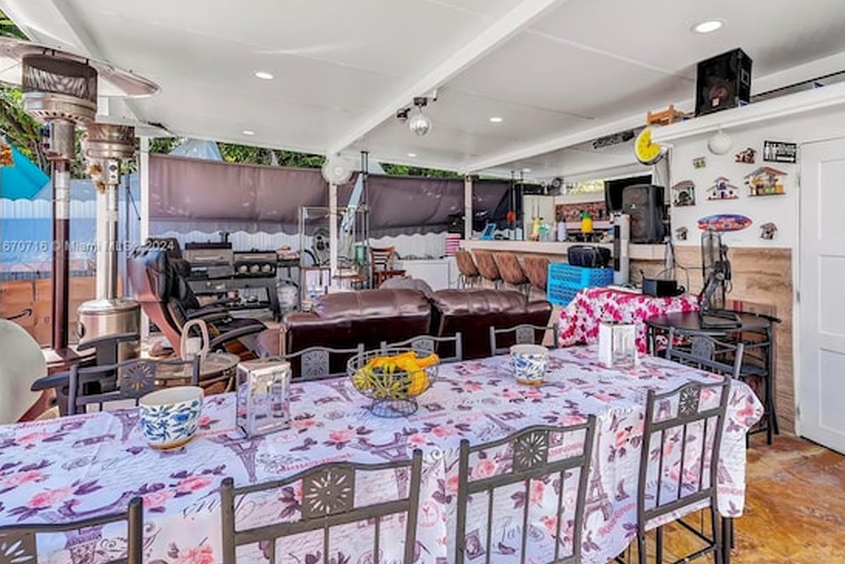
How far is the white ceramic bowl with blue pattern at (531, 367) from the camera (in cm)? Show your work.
Edges: (529, 344), (529, 384)
Physical size ≈ 15.4 cm
Apparent size = 384 - 344 = 40 px
Focal length ≈ 460 px
Depth = focal length · physical size / apparent size = 460 · 15.4 / 40 = 177.1 cm
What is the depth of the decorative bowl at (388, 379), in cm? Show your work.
Edges: (349, 363), (439, 363)
Physical size ≈ 28.4 cm
Apparent size = 439 - 349 = 90 px
Depth = focal length · physical size / apparent size = 460 · 28.4 / 90 = 145.2 cm
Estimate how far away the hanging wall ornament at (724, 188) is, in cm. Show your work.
Edges: (707, 189), (738, 189)
Physical size ≈ 23.6 cm
Apparent size = 738 - 707 = 31 px
Depth = focal length · physical size / apparent size = 460 · 23.6 / 31 = 350.2 cm
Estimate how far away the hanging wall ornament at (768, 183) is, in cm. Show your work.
Edges: (745, 181), (783, 181)
Physical size ≈ 27.4 cm
Apparent size = 783 - 745 = 38 px
Depth = focal length · physical size / apparent size = 460 · 27.4 / 38 = 331.7 cm
